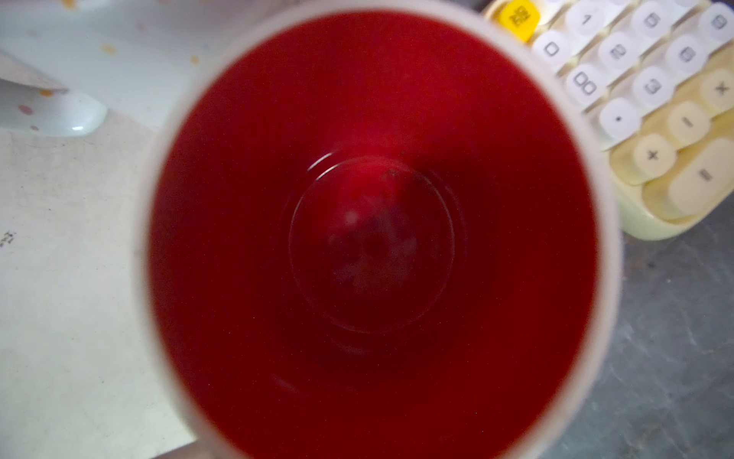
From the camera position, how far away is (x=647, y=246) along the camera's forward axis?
0.12m

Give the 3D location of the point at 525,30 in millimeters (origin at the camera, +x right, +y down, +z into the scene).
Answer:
(69, -76, 109)

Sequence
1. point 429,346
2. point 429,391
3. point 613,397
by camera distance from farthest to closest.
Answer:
point 613,397
point 429,346
point 429,391

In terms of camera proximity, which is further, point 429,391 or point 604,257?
point 429,391

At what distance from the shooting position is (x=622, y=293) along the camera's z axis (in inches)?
4.81

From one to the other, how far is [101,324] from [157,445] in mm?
60

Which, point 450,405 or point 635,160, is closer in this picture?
point 450,405

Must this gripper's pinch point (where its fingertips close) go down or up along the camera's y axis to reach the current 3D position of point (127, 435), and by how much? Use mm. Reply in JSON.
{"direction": "down", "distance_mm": 44}

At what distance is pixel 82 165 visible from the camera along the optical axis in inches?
5.22

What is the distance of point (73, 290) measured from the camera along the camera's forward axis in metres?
0.13

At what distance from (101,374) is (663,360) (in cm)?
26.6

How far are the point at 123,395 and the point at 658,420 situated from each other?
0.818 ft

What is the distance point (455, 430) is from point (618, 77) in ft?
0.46

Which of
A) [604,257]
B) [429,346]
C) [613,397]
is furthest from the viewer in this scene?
[613,397]

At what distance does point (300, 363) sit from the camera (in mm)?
76

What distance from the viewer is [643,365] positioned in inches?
4.70

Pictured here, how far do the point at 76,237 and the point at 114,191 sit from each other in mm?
28

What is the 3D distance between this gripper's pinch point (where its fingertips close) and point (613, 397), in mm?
122

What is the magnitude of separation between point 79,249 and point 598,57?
0.25 metres

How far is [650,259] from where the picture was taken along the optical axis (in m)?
0.12

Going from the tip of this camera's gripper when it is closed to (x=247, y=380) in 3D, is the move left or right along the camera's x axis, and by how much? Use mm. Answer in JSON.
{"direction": "left", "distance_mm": 23}

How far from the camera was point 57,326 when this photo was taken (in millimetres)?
126

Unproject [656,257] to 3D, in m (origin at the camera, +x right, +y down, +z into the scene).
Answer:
(0.141, 0.016, 0.123)

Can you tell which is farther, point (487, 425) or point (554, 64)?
point (554, 64)

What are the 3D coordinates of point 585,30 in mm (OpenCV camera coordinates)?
(94, -75, 108)

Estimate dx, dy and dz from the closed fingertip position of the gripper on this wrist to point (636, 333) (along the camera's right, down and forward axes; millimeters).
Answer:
(130, -2, 26)

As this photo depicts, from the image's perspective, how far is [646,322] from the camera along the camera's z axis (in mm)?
121
